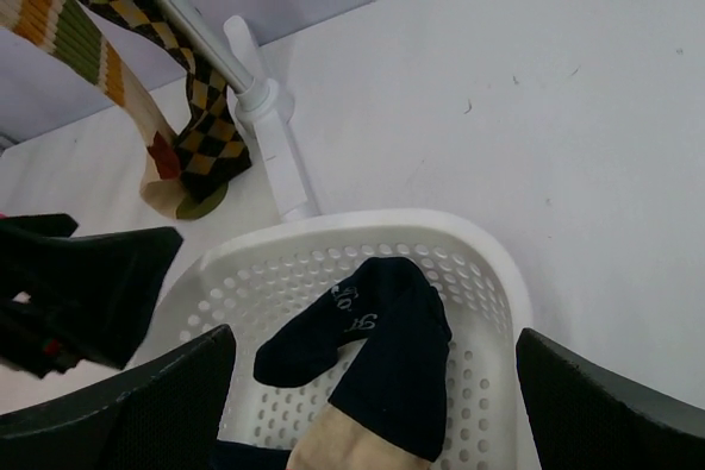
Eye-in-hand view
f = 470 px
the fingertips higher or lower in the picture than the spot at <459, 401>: Higher
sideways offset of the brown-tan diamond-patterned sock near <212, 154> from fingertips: Left 169 mm
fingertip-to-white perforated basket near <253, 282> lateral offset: Left 85 mm
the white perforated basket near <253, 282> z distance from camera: 314 mm
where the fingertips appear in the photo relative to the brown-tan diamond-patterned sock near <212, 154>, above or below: Below
